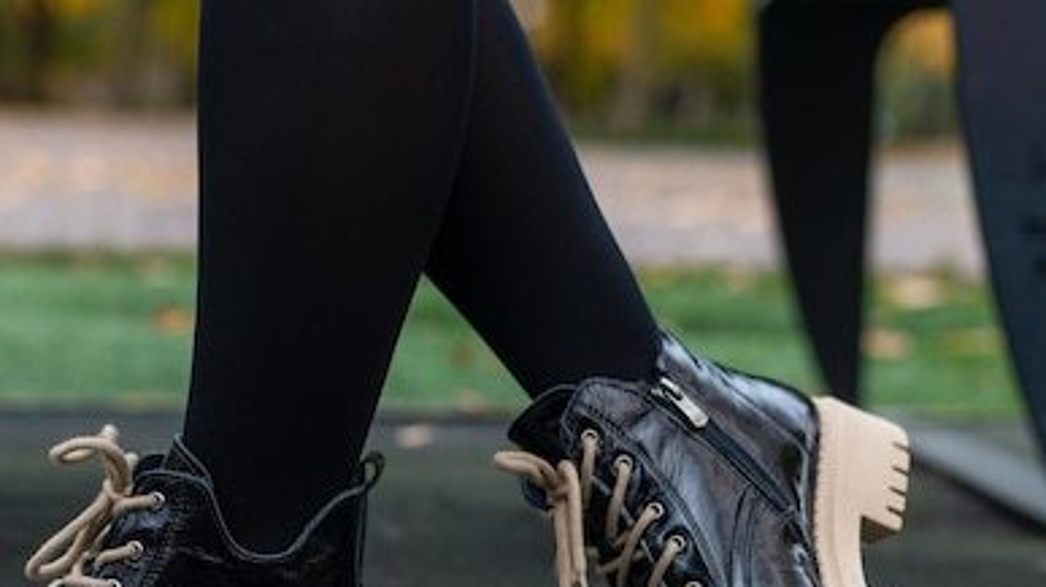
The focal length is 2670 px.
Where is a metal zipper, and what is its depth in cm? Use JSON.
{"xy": [723, 442], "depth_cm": 124.6}
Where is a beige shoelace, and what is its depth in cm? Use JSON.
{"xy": [82, 539], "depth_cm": 122.1}
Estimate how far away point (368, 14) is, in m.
1.140
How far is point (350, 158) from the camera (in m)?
1.152
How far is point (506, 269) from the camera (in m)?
1.246
